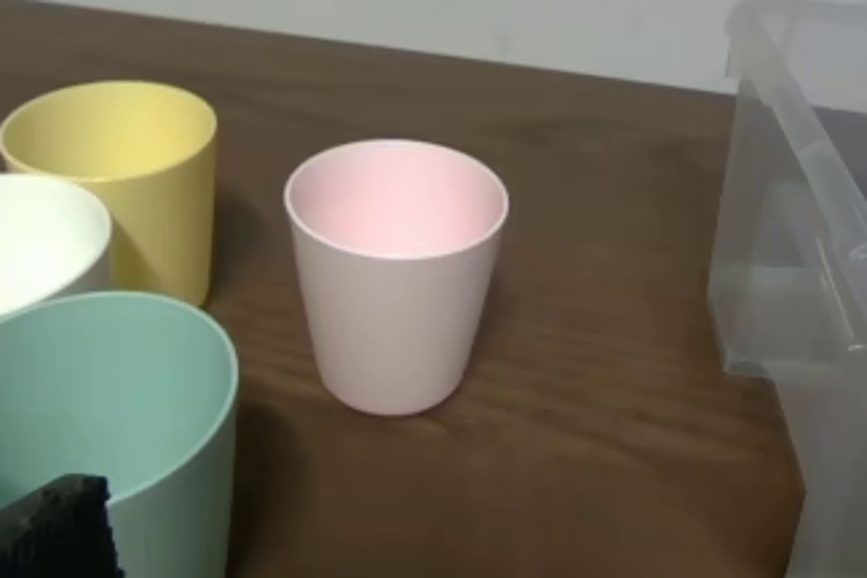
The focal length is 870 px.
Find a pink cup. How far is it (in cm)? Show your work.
Pixel: (394, 204)
Edges: (386, 140), (433, 403)
Size in pixels = sqrt((433 - 386)**2 + (403 - 140)**2) = 267 px
Actual size ~ 10.1 cm
Depth = focal length * actual size / size in pixels = 870 * 10.1 / 267 = 32.9 cm
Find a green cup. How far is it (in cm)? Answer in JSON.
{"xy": [86, 389], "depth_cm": 25.4}
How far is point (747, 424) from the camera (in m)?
0.346
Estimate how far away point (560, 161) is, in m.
0.510
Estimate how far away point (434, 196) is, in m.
0.338
